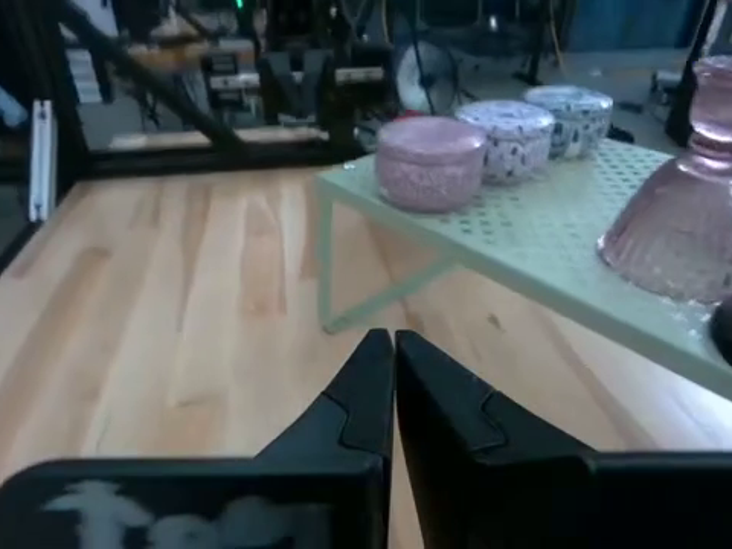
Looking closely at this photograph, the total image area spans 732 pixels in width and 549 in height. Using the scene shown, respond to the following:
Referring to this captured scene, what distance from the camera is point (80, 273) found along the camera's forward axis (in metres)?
0.48

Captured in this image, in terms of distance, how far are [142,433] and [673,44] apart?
230.64 inches

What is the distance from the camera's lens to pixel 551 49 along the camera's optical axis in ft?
14.98

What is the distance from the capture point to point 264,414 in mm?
337

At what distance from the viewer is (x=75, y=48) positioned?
1.962ft

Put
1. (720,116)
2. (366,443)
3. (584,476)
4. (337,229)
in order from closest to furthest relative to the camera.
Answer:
1. (584,476)
2. (366,443)
3. (720,116)
4. (337,229)

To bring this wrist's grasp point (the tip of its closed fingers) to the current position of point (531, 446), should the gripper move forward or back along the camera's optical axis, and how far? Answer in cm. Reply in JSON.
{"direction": "back", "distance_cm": 4.9}

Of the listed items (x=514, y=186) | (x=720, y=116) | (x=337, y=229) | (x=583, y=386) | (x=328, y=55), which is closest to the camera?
(x=720, y=116)

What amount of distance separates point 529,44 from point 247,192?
466.8cm

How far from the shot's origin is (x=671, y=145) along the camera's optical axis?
309.0 centimetres

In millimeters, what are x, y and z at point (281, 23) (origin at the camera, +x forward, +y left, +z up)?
(475, 82, 242)

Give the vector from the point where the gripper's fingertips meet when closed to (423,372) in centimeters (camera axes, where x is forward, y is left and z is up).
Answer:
(-2.6, -0.1, 0.1)

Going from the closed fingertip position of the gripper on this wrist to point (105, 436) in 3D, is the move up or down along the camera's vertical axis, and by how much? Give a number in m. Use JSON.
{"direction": "down", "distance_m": 0.088}

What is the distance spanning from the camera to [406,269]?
0.49m

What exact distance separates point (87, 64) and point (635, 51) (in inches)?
215.09

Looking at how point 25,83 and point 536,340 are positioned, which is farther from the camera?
point 25,83

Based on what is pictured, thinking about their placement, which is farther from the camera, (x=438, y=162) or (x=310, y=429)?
(x=438, y=162)

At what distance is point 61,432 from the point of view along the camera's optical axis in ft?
1.05

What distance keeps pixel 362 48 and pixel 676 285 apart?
372 millimetres

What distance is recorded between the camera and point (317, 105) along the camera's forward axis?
48.9 cm

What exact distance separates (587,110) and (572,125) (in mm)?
13

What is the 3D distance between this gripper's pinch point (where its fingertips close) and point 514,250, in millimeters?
160

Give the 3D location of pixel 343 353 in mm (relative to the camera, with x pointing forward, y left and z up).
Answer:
(388, 17, -61)

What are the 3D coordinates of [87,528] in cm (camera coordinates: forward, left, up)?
(3.4, 1.9, -1.8)

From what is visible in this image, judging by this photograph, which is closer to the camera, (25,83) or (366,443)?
(366,443)

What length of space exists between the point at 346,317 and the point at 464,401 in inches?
13.64

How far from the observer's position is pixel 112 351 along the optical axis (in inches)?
15.18
